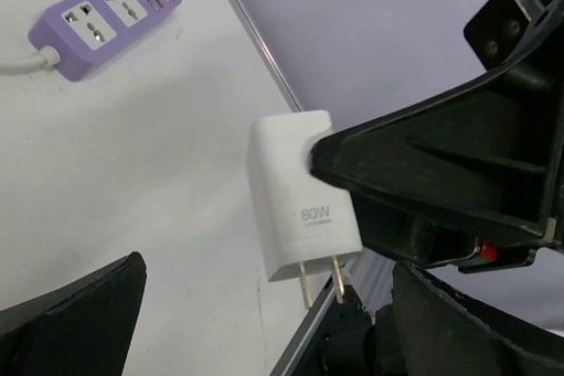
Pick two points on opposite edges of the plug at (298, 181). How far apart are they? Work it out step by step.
Physical size ≈ 6.0 cm
Edge pixels: (285, 115), (317, 273)
Apparent size = sqrt((317 - 285)^2 + (273 - 115)^2) = 161 px
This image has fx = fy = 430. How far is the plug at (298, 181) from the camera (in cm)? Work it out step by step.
Depth = focal length * physical size / apparent size = 430 * 6.0 / 161 = 16.0 cm
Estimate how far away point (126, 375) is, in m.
0.321
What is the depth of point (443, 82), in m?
0.562
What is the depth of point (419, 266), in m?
0.213
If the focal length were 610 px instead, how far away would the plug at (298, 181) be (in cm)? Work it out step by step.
Depth = focal length * physical size / apparent size = 610 * 6.0 / 161 = 22.7 cm
